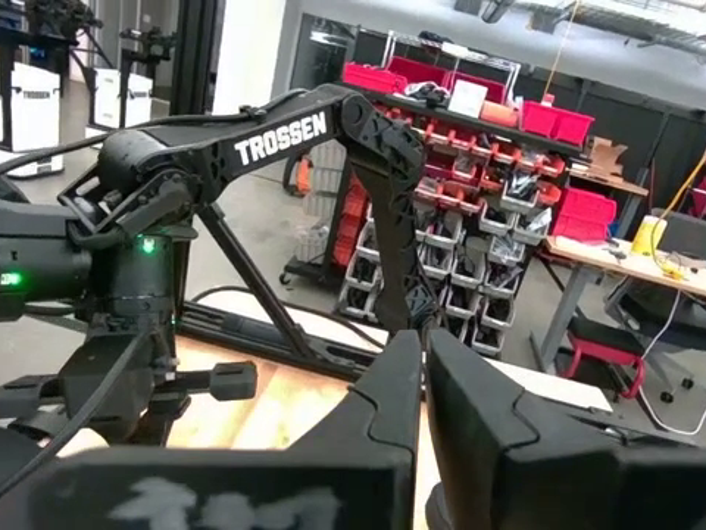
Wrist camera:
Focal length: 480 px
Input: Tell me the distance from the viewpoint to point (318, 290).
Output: roughly 279 cm
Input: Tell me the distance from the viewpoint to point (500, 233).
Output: roughly 213 cm
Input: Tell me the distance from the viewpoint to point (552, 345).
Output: roughly 258 cm
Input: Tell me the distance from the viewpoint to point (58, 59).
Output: roughly 367 cm
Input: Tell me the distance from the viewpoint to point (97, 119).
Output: roughly 434 cm
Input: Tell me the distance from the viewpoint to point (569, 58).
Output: roughly 445 cm
